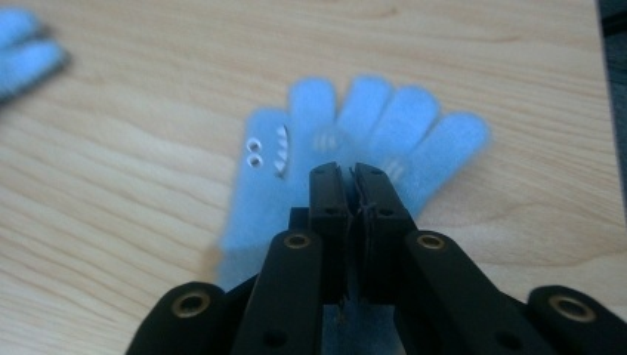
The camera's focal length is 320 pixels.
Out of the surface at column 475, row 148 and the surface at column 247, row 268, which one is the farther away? the surface at column 475, row 148
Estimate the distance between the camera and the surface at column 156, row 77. about 14.9 cm
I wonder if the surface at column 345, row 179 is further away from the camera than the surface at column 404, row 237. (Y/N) Y
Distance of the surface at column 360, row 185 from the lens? about 9.4 cm
